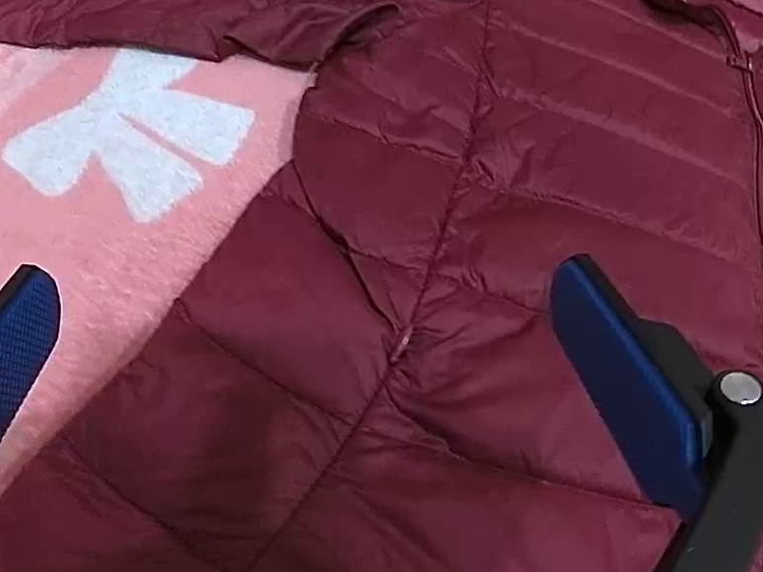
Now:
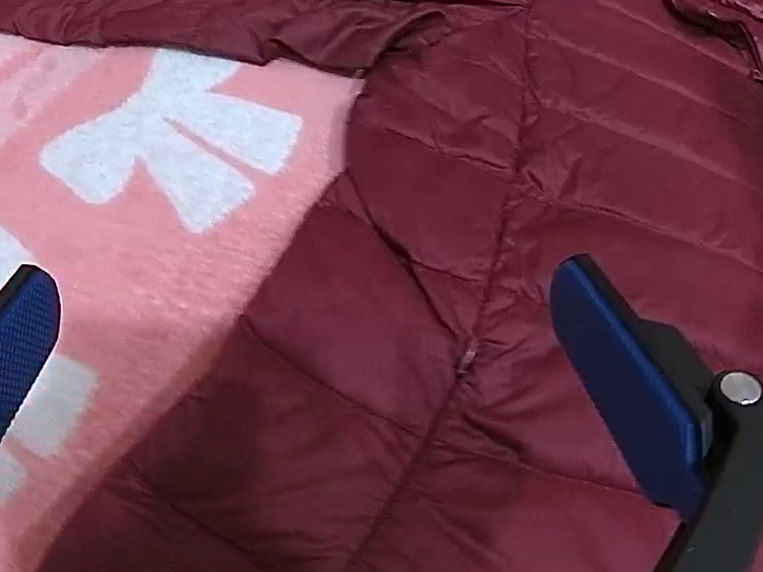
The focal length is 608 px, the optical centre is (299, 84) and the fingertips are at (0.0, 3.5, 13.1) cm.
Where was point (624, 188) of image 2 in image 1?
[581, 177]
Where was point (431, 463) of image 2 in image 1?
[357, 449]
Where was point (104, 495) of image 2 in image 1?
[41, 467]
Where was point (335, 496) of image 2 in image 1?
[258, 478]
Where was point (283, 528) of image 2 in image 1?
[205, 506]
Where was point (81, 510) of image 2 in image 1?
[18, 481]
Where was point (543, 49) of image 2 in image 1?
[502, 39]
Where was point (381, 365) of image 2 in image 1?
[311, 351]
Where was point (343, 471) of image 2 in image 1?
[267, 454]
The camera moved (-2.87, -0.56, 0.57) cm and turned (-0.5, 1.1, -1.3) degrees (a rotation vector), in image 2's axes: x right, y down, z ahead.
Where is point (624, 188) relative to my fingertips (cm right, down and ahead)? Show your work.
Same point in image 1: (581, 177)
Lens distortion: too large to triangulate
Estimated depth: about 24.9 cm
Right of the camera: about 15.0 cm
Down from the camera: about 4.8 cm
From the fingertips = (right, down, depth) - fingertips = (15.0, 4.8, 24.9) - (0.0, 3.5, 13.1) = (15.0, 1.3, 11.8) cm
Would the fingertips close on that exact spot? no
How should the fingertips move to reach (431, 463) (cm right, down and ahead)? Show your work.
Same point in image 1: (357, 449)
Lens distortion: too large to triangulate
Estimated depth: about 16.1 cm
Right of the camera: about 4.2 cm
Down from the camera: about 11.9 cm
From the fingertips = (right, down, depth) - fingertips = (4.2, 11.9, 16.1) - (0.0, 3.5, 13.1) = (4.2, 8.4, 3.0) cm
Would the fingertips close on that exact spot? no
